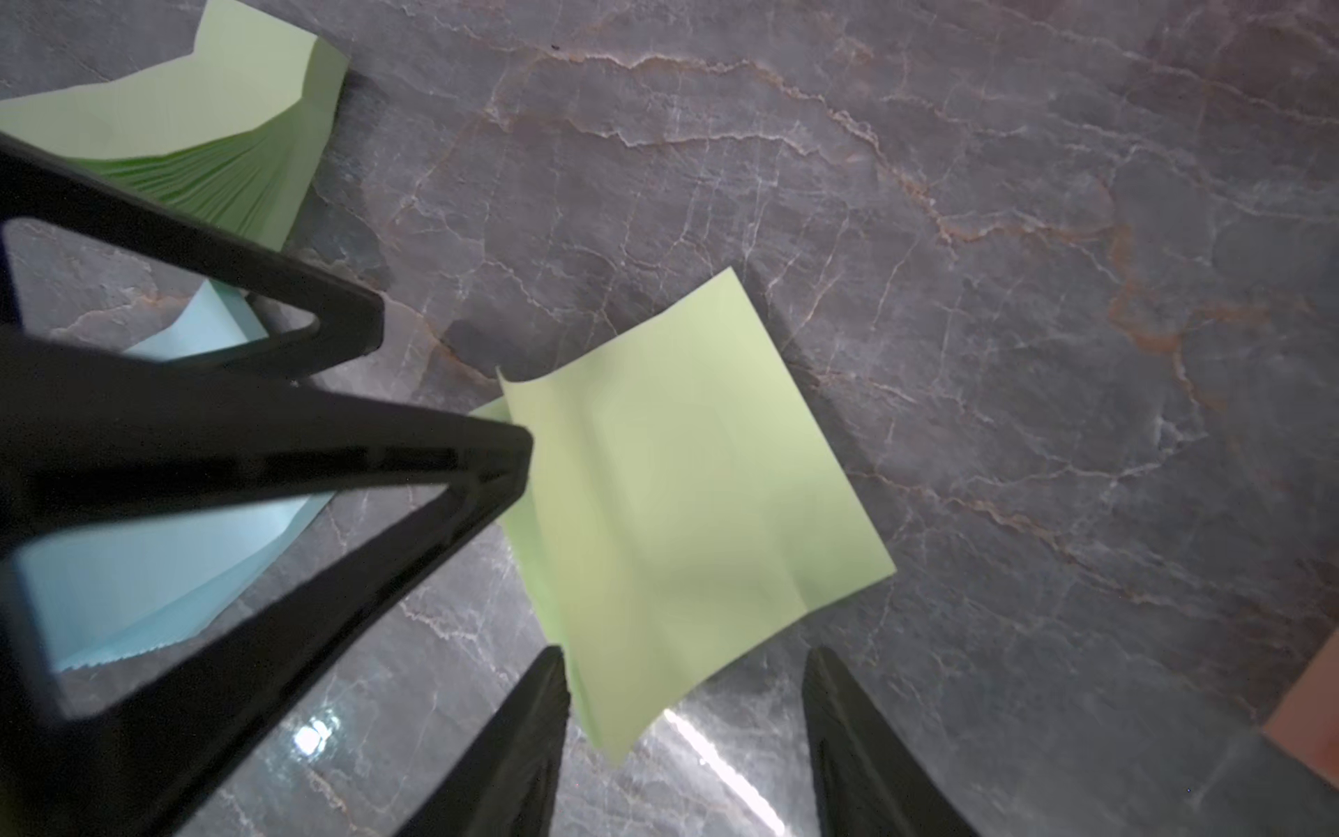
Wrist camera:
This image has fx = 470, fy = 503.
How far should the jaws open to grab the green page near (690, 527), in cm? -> 9.1
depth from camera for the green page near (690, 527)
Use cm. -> 12.6
